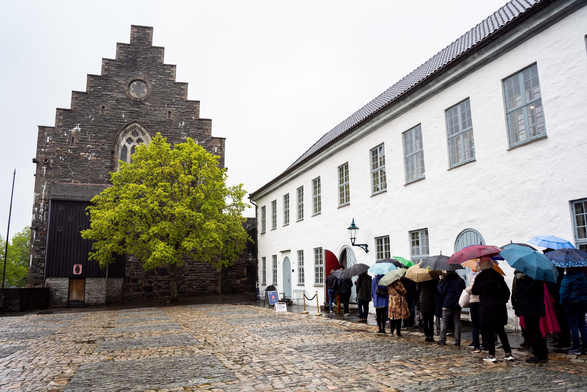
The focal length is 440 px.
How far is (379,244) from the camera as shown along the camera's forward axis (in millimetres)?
15695

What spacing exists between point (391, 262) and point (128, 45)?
98.2 ft

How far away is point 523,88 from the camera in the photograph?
407 inches

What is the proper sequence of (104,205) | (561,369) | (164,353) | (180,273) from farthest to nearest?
1. (180,273)
2. (104,205)
3. (164,353)
4. (561,369)

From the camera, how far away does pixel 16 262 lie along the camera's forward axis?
62.4 metres

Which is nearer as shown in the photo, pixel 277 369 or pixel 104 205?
pixel 277 369

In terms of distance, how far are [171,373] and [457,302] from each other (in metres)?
5.51

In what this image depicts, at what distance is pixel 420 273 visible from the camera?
30.6 feet

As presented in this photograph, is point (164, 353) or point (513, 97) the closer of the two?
point (164, 353)

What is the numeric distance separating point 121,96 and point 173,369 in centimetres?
2973

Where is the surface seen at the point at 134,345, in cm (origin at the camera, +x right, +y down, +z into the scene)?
(-350, 327, 965)

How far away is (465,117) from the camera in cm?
1215

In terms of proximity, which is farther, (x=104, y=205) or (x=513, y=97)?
(x=104, y=205)

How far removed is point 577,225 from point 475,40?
22.5ft

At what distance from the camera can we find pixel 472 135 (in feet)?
38.4

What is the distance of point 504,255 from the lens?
734 cm

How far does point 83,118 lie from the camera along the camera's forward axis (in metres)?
31.7

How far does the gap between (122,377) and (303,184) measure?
16662 mm

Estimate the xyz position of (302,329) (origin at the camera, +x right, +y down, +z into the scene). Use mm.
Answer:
(231, 3623, 11938)

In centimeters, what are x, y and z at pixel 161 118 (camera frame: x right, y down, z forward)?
(-999, -586, 3316)

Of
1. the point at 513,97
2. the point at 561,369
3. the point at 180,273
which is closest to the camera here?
the point at 561,369

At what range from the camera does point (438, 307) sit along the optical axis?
30.5ft

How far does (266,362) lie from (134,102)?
97.0 ft
